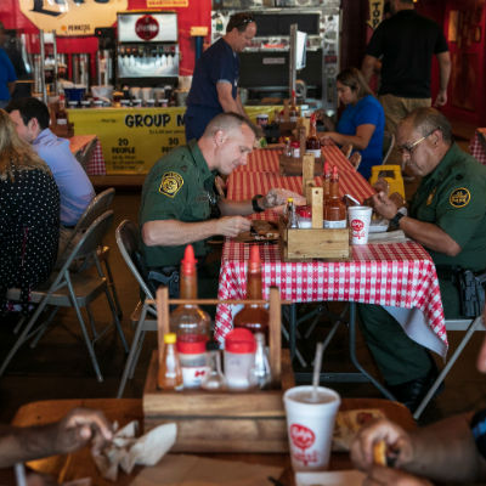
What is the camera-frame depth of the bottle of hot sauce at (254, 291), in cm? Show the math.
Opposite edges: (256, 244), (251, 331)
Real size across the line of sight ≈ 19.9 cm
Size in pixels = sqrt((256 - 251)^2 + (331 - 244)^2) = 87 px
Focal length ≈ 820 px
Depth = focal length * real size / size in pixels = 820 * 19.9 / 87 = 187.6 cm
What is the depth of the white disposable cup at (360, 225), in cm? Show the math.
Opposite edges: (360, 205), (360, 245)
Real size across the line of sight ≈ 15.6 cm
Size in pixels = 245 - 205 = 40 px
Depth = focal length * real size / size in pixels = 820 * 15.6 / 40 = 319.8 cm
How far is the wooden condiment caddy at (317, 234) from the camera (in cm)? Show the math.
Opposite edges: (312, 154), (311, 260)
Real size across the line of sight ≈ 38.1 cm
Size in pixels = sqrt((312 - 311)^2 + (260 - 154)^2) = 106 px
Depth = focal length * real size / size in pixels = 820 * 38.1 / 106 = 294.7 cm
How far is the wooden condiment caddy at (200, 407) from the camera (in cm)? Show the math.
Opposite edges: (271, 287), (270, 452)
Real size across the line of sight ≈ 31.9 cm
Size in pixels = sqrt((271 - 270)^2 + (452 - 287)^2) = 165 px
Depth = focal length * real size / size in pixels = 820 * 31.9 / 165 = 158.5 cm
